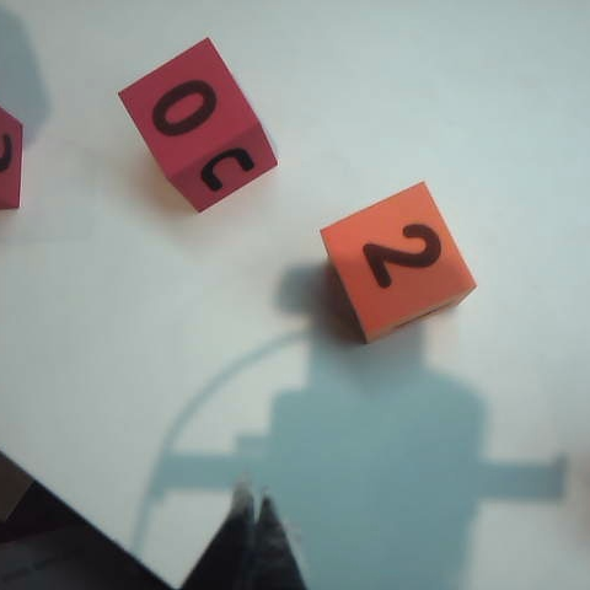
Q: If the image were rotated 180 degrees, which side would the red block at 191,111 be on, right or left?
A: Right
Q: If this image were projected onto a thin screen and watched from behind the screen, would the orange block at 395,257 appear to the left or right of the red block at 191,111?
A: Left
